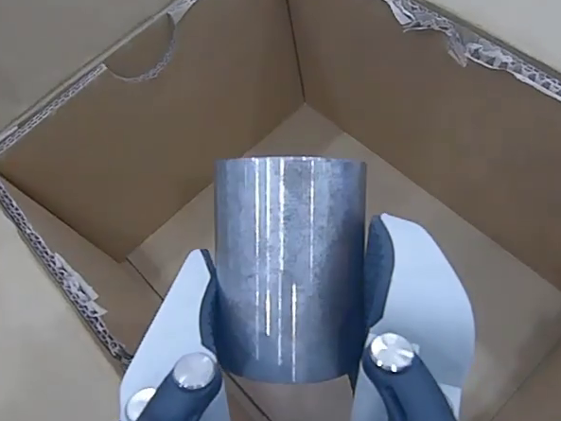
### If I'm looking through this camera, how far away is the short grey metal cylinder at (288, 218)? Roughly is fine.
about 0.10 metres

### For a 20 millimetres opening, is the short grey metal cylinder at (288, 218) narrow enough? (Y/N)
N

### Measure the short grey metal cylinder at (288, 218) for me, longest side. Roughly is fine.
about 0.05 metres

